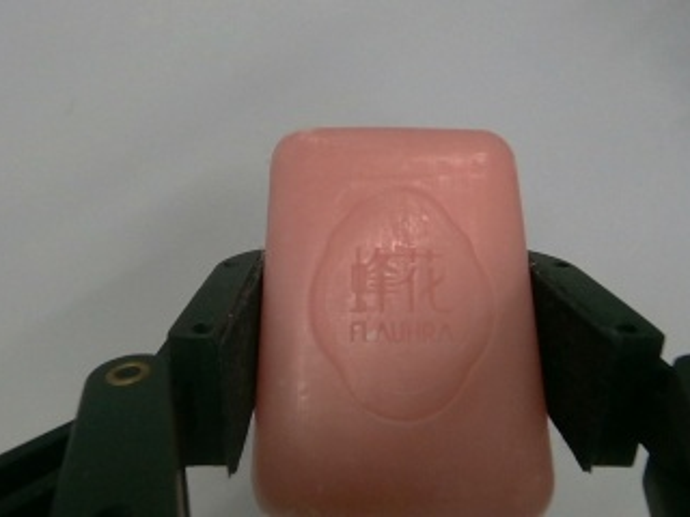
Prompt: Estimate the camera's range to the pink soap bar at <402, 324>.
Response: About 79 mm.

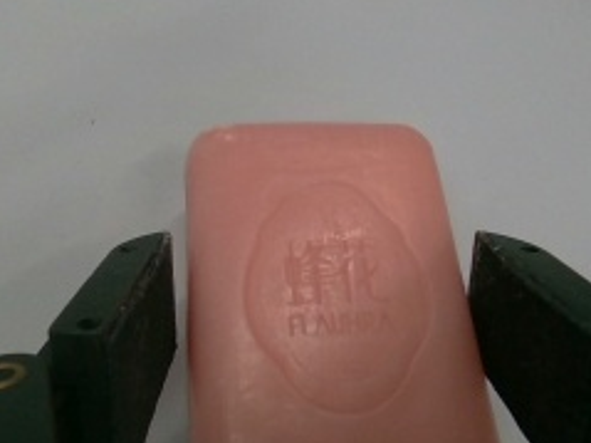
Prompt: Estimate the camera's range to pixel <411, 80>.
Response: About 156 mm.

